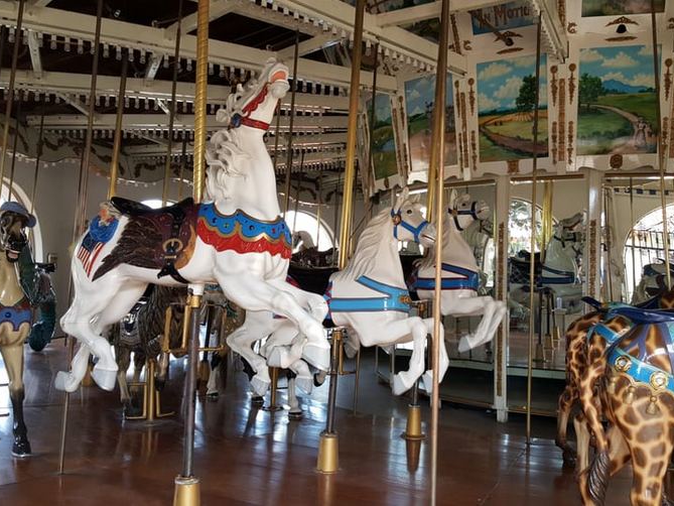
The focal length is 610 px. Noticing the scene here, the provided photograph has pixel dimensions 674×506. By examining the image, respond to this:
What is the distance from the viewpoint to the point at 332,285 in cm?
428

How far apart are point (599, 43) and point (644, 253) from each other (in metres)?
3.46

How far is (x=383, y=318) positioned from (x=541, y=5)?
2.98m

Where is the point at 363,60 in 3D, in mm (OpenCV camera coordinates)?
(346, -2524, 8009)

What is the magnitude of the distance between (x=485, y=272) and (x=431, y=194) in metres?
3.13

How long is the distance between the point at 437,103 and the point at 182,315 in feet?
9.83

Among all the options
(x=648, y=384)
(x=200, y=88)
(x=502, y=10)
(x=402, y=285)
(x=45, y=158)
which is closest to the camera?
(x=648, y=384)

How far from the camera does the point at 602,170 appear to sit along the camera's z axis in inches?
248

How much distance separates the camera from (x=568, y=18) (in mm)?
6068

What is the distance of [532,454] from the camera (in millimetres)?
4711

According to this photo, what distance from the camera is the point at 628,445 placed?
238 cm

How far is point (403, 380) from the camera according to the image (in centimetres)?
382

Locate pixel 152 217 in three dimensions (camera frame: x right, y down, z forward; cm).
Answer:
(-104, -20, 348)

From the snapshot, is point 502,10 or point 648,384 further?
point 502,10

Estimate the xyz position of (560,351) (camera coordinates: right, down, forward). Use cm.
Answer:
(281, 123, 757)

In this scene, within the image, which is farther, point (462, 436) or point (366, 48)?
point (366, 48)

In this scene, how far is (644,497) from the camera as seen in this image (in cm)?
233

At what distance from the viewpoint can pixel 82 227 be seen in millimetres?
4227

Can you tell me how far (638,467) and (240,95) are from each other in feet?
8.50

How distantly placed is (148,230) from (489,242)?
4.80 meters

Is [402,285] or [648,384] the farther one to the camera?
[402,285]

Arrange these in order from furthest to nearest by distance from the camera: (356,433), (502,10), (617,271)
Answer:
(617,271) → (502,10) → (356,433)

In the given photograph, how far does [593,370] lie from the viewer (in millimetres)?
2749
